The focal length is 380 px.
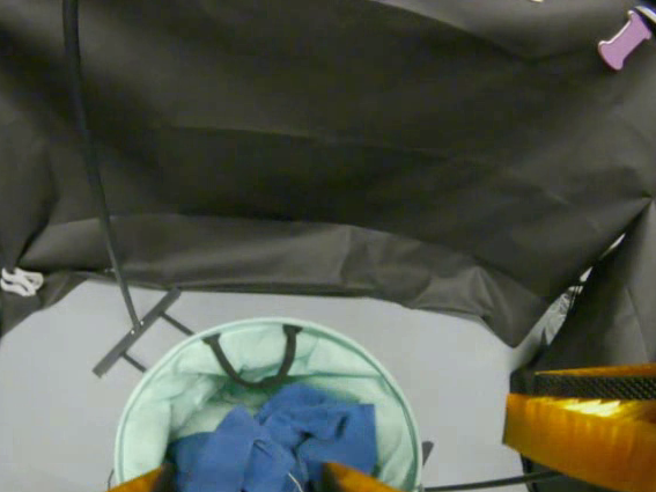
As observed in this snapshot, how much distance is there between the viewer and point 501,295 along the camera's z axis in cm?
93.1

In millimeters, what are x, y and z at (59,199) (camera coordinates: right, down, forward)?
(-564, -145, 646)

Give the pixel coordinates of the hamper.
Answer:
[155, 398]

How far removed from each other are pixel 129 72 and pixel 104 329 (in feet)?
2.17

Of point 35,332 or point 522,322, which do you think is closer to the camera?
point 35,332

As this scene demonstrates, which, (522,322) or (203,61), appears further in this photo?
(522,322)

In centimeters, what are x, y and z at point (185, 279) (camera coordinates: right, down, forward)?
(-32.6, 8.2, 80.2)

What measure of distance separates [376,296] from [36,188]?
2.766ft

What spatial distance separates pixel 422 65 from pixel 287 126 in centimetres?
25.7

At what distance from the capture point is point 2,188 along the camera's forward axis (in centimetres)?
55.0

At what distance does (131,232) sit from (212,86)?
0.39 metres

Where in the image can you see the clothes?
(263, 468)

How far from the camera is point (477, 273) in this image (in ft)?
3.03

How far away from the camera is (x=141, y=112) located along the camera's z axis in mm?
517

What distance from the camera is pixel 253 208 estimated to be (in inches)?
27.72

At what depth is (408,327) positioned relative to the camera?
897 millimetres

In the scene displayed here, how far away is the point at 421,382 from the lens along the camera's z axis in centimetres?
79.3

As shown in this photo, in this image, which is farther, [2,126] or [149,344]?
[149,344]

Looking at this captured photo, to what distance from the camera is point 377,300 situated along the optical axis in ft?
3.07
